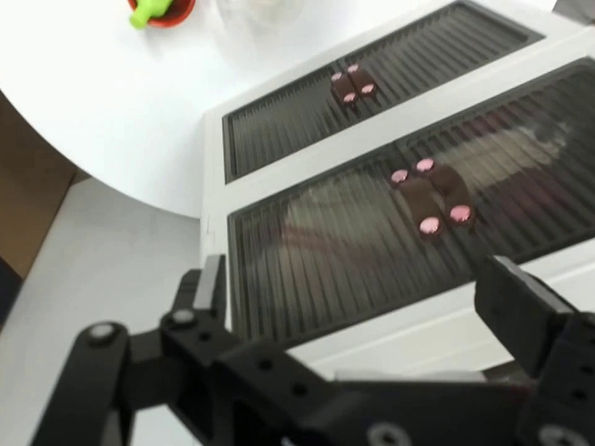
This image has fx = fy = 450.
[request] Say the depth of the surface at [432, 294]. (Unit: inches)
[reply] Roughly 13.2in.
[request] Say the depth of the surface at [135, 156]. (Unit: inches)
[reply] Roughly 32.0in.
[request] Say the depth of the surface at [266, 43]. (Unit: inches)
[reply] Roughly 28.2in.
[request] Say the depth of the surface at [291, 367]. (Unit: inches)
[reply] Roughly 3.6in.
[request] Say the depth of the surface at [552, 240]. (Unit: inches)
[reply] Roughly 12.9in.
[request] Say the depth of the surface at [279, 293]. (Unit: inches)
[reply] Roughly 15.8in.
